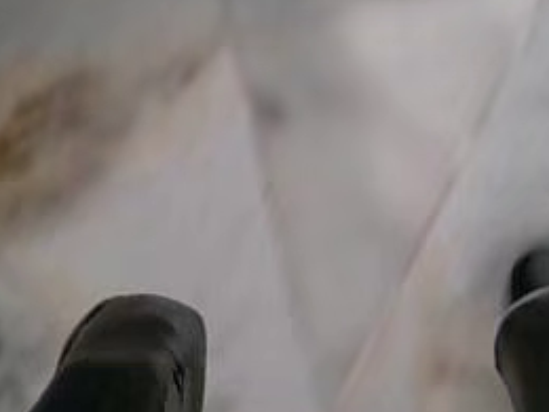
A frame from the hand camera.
The spot at pixel [45, 406] vs the spot at pixel [87, 269], which is nearer the lens?
The spot at pixel [45, 406]
I want to know how far the spot at pixel [81, 83] is from the spot at pixel [425, 208].
About 282 millimetres
Is it the case that the spot at pixel [284, 104] lies farther from the camera than the spot at pixel [134, 408]?
Yes
For this image, determine the depth of the spot at pixel [243, 201].
About 652 millimetres
The spot at pixel [81, 83] — depth?
About 681 millimetres
If you stretched a string from the spot at pixel [87, 269] straight to the spot at pixel [243, 201], how long would it be?
About 134 millimetres
Estimate the distance that separates the spot at pixel [284, 104] and the spot at pixel [45, 406].
About 589 millimetres
